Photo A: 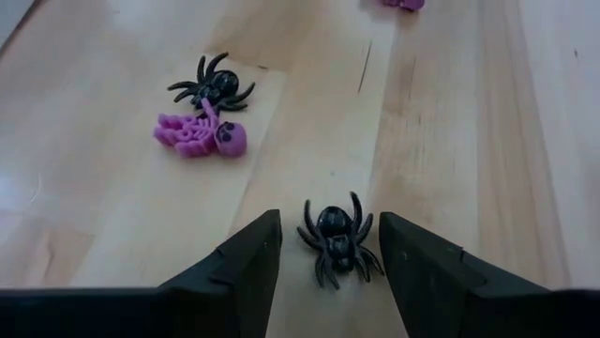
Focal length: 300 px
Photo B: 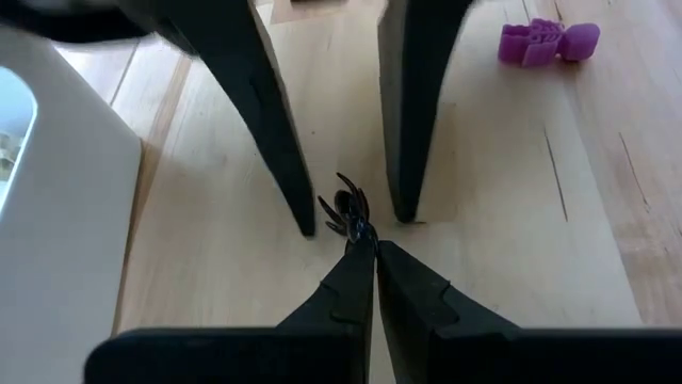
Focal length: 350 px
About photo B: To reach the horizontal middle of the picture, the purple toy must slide left.
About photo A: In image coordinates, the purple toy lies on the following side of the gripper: left.
